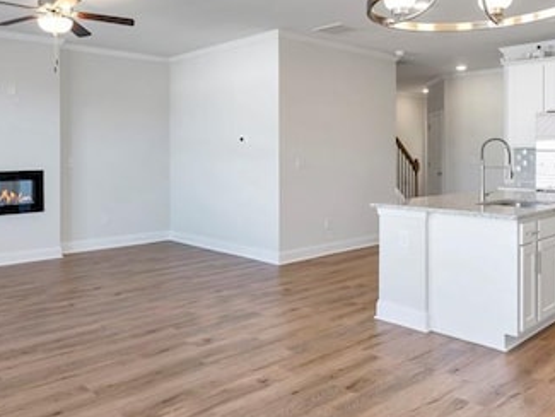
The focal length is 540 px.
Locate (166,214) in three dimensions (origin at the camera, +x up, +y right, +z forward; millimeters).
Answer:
(-77, -1688, 8065)

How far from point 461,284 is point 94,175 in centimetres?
509

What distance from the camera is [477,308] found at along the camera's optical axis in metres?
3.96

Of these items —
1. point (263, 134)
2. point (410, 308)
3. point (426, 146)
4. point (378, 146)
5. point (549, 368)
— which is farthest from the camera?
point (426, 146)

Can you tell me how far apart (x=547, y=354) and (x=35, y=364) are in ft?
10.9

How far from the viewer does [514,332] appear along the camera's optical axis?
12.4 feet

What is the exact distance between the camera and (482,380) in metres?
3.36

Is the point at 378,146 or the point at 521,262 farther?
the point at 378,146

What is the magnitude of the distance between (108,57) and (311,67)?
112 inches

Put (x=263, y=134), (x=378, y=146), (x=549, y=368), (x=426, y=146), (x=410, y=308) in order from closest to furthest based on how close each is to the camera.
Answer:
(x=549, y=368)
(x=410, y=308)
(x=263, y=134)
(x=378, y=146)
(x=426, y=146)

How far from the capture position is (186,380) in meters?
3.27

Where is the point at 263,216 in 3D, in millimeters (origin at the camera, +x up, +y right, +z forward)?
(-78, -183, 6618)

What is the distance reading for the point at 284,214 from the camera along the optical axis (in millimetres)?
6497

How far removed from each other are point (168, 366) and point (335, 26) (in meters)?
4.19

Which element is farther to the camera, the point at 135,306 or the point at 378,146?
the point at 378,146

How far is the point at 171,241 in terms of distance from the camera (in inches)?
311

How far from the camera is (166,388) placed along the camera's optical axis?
3.15m

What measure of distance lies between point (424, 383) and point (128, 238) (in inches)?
208

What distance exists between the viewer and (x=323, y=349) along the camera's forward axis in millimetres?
3793

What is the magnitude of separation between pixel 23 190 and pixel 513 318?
544 cm

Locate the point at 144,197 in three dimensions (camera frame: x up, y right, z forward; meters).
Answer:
(0.17, -1.96, 7.78)

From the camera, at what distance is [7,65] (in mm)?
6115

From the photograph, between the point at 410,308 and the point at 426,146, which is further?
the point at 426,146
